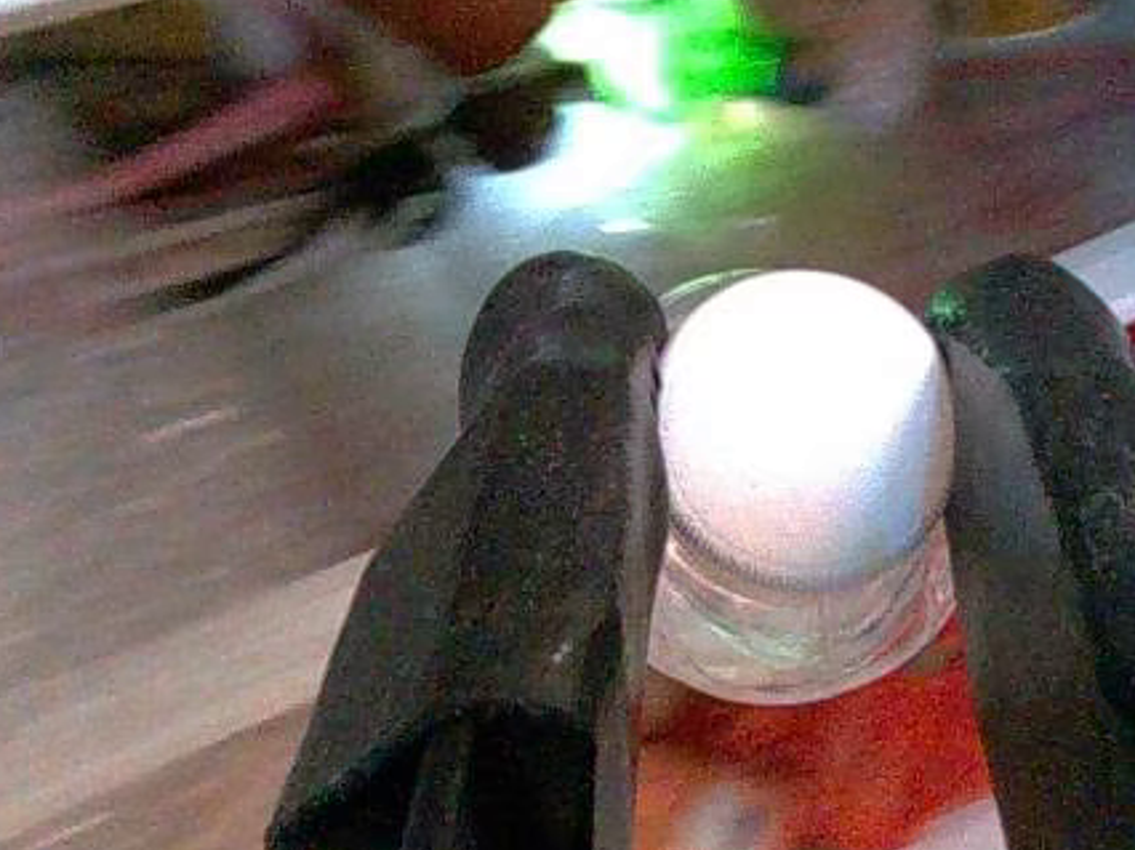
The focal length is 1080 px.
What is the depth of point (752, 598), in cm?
8.9
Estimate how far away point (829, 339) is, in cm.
9.0
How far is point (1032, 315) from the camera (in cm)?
8.4
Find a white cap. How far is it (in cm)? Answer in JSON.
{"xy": [803, 403], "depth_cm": 8.8}
